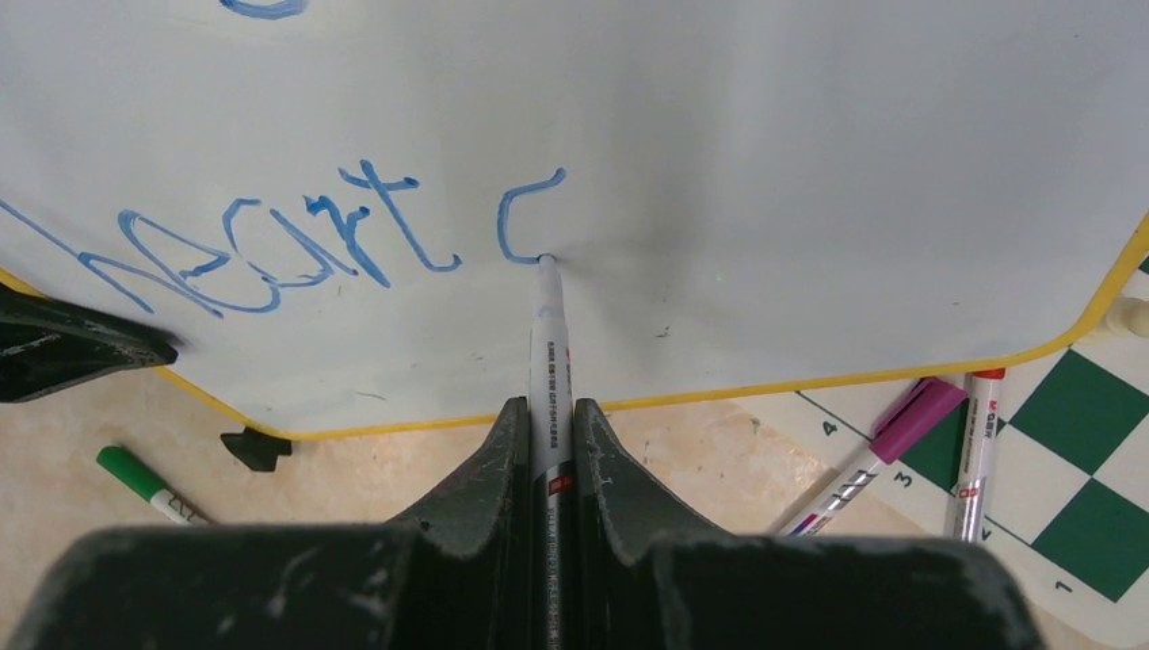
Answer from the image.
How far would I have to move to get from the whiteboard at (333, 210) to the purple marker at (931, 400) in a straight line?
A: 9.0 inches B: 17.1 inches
A
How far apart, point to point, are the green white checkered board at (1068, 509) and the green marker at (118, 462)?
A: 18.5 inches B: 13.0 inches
A
